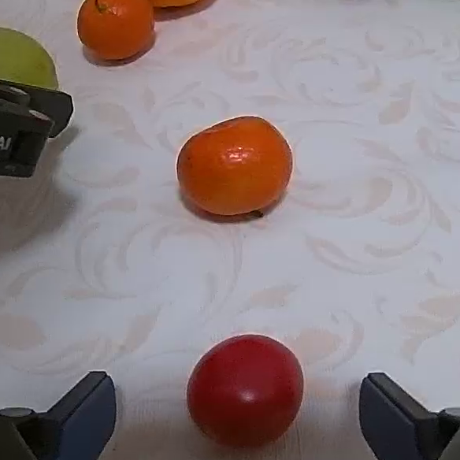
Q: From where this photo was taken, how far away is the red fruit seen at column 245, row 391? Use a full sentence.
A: The camera depth at the red fruit seen at column 245, row 391 is 0.153 m.
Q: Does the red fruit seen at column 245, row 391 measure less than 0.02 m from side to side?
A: No
